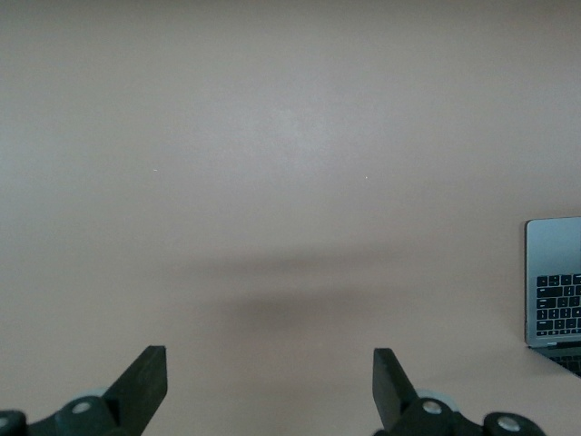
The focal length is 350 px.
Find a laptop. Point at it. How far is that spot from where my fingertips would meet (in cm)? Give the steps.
Where the fingertips would meet: at (271, 355), depth ≈ 16.4 cm
Laptop: at (554, 240), depth ≈ 55.5 cm
Forward = object depth - fingertip depth = 55.5 - 16.4 = 39.1 cm
Right of the fingertips ≈ 42.6 cm
Down from the fingertips ≈ -3.3 cm
Straight-line distance = √(forward² + right² + down²) = √(39.1² + 42.6² + (-3.3)²) = 57.9 cm
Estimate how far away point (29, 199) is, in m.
0.551
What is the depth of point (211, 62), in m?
0.529
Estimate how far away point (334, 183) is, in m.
0.549
